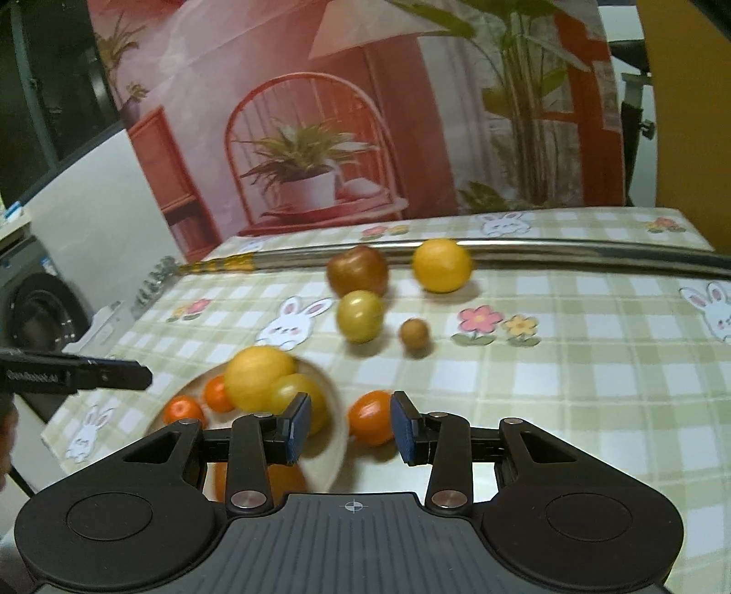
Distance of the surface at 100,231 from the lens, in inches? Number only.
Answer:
46.4
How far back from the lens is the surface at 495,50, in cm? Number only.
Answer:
44.3
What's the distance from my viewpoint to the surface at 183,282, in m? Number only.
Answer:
0.616
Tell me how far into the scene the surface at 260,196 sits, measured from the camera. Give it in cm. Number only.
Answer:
80.8
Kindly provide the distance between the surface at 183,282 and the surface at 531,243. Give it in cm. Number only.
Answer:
59.9
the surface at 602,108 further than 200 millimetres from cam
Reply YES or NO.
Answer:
YES
